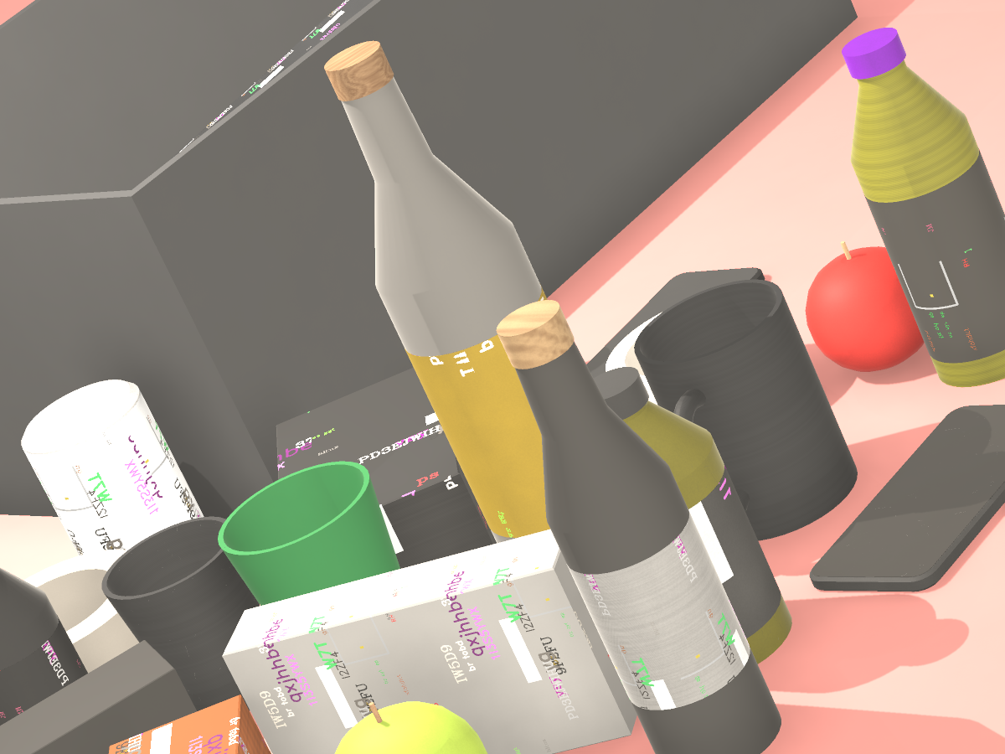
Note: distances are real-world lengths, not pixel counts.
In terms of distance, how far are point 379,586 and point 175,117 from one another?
859 millimetres

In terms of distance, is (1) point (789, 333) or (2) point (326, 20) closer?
(1) point (789, 333)

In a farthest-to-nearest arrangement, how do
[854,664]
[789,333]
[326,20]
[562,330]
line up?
[326,20] > [789,333] > [854,664] > [562,330]

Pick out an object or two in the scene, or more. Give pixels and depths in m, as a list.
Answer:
- cup [183,603]: 1.879 m
- bottle [449,294]: 1.810 m

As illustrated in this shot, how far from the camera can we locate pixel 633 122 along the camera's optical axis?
7.549ft

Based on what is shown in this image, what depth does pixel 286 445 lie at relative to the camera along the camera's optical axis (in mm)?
2034

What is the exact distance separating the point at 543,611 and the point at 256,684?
0.500 ft

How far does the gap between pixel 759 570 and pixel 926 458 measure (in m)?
0.143

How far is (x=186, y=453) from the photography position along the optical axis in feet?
6.981

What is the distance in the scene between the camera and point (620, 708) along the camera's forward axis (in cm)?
172.6

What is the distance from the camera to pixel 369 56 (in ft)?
5.863

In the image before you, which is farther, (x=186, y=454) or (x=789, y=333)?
(x=186, y=454)

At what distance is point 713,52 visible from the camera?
2354 mm

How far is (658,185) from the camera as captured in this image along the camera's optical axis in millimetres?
2317

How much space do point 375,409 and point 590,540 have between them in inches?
16.72

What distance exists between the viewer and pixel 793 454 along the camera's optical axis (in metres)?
1.832

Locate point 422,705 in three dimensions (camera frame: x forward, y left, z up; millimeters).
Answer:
(1697, 37, -152)

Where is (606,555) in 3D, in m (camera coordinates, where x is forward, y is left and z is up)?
(1.621, -0.046, -0.079)
